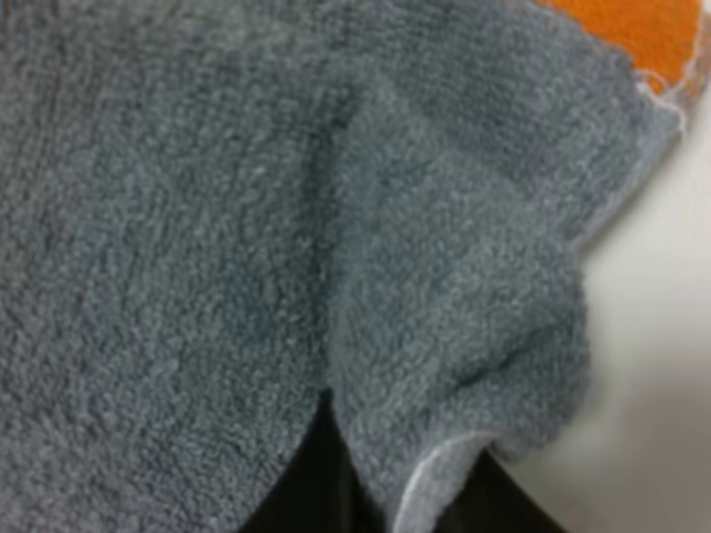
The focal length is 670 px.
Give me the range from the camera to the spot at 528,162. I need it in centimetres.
About 11.2 cm.

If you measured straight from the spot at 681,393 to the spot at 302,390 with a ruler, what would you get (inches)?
About 2.6 in.

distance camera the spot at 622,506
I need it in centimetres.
About 12.1 cm.

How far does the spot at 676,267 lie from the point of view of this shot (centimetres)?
About 11.6 cm.

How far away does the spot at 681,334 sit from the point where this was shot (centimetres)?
About 11.6 cm.

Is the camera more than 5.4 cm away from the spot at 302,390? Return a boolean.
True

